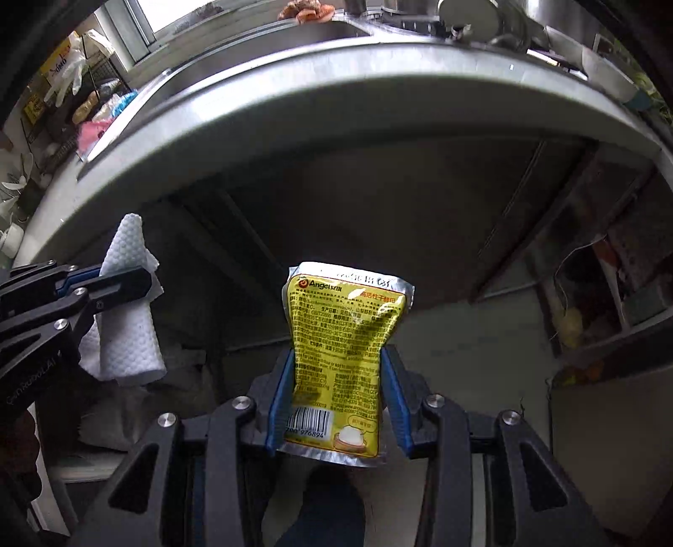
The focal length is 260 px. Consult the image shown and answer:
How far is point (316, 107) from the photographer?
140mm

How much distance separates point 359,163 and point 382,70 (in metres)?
0.093

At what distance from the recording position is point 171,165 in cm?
14.9

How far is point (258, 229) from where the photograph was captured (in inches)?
11.21

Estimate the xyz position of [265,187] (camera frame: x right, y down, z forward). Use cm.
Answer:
(-6.9, -9.3, 22.3)

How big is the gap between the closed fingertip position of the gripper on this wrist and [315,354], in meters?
0.021

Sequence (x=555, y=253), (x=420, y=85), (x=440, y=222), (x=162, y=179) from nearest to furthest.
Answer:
(x=420, y=85), (x=162, y=179), (x=440, y=222), (x=555, y=253)

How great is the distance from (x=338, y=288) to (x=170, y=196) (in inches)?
6.99

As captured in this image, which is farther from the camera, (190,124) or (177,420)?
(190,124)

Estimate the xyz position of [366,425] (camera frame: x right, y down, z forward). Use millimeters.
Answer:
(12, 63, 104)

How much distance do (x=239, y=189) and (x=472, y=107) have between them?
8.47 inches

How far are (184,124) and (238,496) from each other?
0.775 ft

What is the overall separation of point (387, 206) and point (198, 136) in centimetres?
21.9

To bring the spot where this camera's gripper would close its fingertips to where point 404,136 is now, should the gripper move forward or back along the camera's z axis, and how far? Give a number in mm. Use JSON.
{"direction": "forward", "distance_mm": 44}

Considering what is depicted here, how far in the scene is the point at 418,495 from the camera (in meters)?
0.601

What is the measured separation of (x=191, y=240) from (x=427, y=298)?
0.657 m

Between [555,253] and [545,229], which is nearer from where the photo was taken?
[545,229]

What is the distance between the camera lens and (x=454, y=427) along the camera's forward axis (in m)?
0.061

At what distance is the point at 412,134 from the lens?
0.170 metres

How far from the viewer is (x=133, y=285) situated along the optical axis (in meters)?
0.109

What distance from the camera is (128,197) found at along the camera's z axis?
158 millimetres

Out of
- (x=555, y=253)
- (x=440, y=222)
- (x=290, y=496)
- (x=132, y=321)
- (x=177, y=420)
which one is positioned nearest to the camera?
(x=177, y=420)

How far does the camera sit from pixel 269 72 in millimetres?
161

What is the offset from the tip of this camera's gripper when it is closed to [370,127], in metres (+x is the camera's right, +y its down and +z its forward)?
(0.022, -0.152, 0.030)

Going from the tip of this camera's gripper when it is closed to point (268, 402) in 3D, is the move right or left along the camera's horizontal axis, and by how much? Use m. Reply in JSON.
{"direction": "left", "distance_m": 0.025}

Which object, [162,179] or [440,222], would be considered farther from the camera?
[440,222]

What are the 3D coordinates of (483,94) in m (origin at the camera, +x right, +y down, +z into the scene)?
(0.110, -0.146, 0.130)
